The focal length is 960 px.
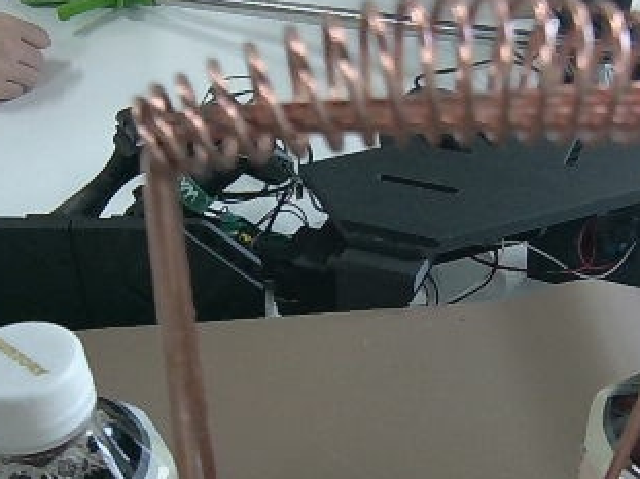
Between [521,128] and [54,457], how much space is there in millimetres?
160

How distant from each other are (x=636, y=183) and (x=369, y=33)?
20.71 inches

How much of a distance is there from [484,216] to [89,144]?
43.1 cm

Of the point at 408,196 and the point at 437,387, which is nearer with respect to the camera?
the point at 437,387

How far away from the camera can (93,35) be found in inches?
40.99

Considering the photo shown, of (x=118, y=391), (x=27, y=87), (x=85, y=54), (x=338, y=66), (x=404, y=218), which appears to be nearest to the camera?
(x=338, y=66)

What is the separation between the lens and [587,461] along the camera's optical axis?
0.865ft

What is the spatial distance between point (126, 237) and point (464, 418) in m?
0.213

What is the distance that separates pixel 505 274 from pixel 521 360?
0.616ft

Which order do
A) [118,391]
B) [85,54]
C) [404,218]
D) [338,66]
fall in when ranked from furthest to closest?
[85,54] → [404,218] → [118,391] → [338,66]

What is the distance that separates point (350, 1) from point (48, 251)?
64.9 centimetres

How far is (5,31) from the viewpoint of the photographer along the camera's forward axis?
931mm

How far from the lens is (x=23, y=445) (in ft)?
0.744

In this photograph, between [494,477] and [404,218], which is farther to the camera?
[404,218]

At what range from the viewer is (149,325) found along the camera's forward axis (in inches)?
22.94

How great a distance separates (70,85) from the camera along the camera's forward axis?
0.962 m

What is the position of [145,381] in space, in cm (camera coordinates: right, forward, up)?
(-9.4, 51.4, -7.6)

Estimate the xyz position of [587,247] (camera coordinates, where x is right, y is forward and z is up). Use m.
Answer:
(0.190, 0.674, -0.006)

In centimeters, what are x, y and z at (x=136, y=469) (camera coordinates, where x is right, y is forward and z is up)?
(-4.7, 24.5, -5.9)

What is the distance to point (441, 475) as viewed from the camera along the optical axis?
1.522 feet

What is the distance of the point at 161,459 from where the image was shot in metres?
0.253

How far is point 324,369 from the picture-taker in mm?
520

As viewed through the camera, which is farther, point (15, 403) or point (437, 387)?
point (437, 387)
